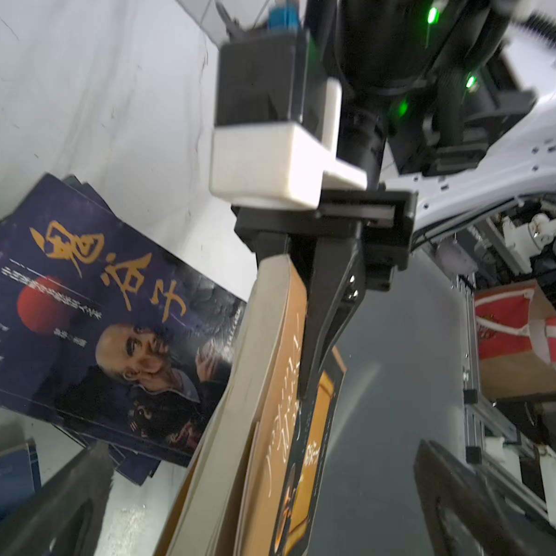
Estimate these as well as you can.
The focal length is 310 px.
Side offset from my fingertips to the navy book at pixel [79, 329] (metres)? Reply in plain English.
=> It comes to 0.129 m to the left.
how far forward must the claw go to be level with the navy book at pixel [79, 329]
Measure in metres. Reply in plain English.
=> About 0.124 m along the axis.
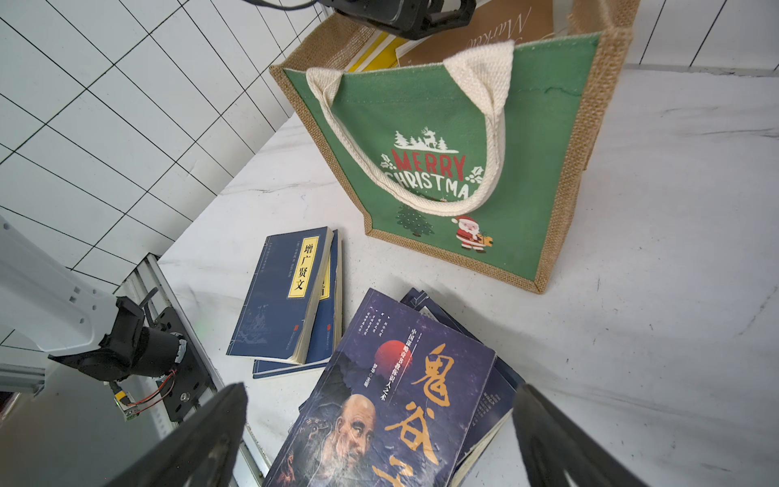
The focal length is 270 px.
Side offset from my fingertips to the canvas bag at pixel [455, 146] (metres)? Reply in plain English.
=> It comes to 0.059 m to the right.
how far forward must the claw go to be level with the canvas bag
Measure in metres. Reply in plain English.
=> About 0.162 m along the axis.
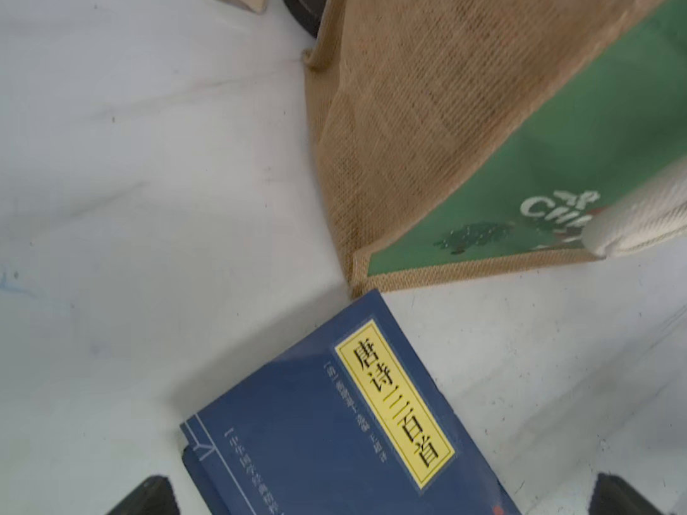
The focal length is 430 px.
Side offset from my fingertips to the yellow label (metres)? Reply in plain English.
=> It comes to 0.014 m to the right.
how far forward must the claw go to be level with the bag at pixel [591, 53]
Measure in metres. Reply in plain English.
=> About 0.065 m along the axis.
